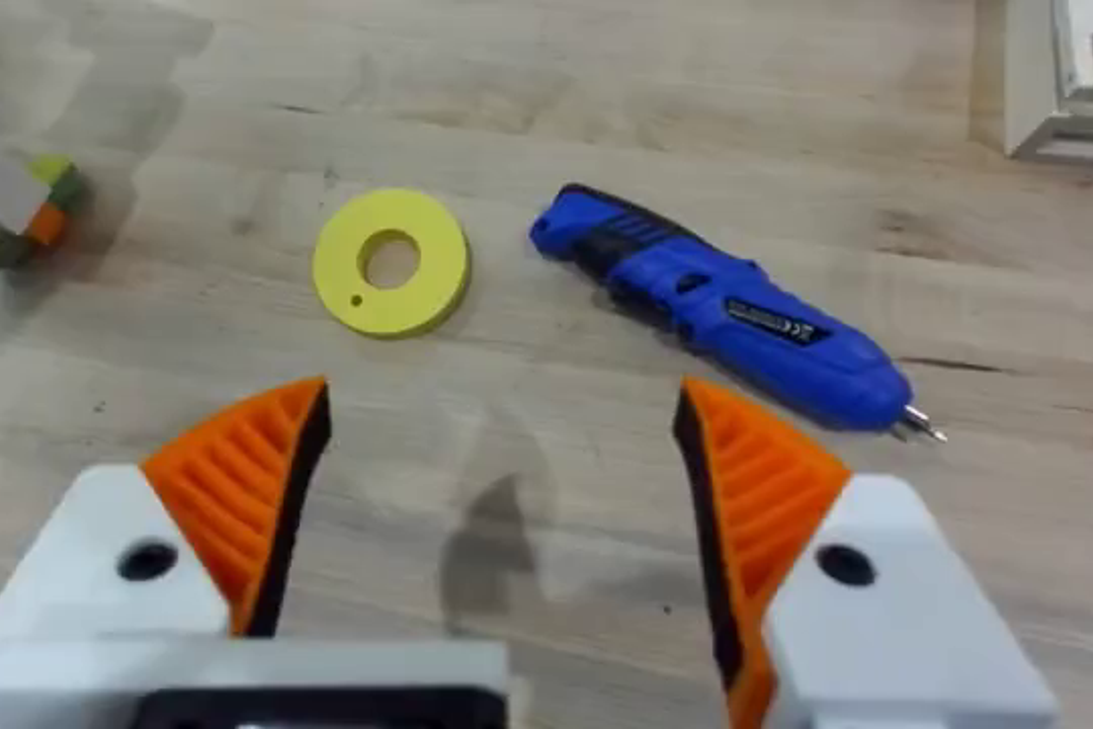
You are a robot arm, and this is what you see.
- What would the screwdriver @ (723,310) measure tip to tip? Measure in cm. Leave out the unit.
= 23.8
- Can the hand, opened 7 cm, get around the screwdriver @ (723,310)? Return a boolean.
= true
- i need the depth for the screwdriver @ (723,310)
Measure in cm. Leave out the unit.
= 37.1
